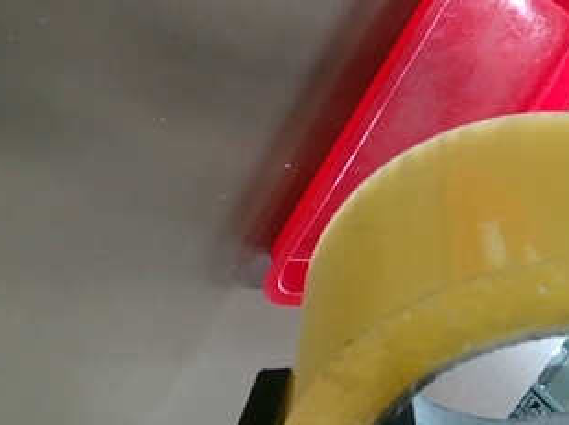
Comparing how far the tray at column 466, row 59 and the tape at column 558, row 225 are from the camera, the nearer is the tape.
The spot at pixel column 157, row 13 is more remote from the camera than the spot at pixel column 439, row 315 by twenty-eight centimetres.
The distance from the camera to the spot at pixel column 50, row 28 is thirty-seven centimetres.
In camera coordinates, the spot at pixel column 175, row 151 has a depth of forty-six centimetres.
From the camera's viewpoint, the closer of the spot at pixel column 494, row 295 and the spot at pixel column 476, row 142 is the spot at pixel column 494, row 295.
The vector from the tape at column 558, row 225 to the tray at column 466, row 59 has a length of forty-eight centimetres.
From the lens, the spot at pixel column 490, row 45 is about fifty-six centimetres away.
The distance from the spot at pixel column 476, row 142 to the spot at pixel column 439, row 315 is four centimetres.
